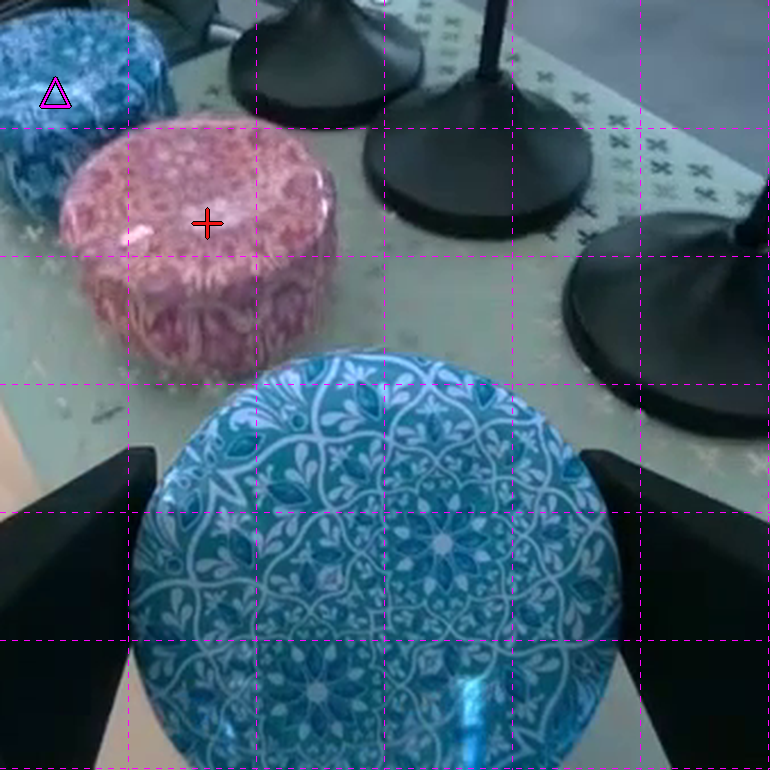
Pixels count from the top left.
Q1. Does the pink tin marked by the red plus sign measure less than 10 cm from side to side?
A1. yes

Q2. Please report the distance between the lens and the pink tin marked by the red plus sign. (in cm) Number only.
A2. 15.4

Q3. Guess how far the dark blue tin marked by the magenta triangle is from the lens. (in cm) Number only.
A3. 19.1

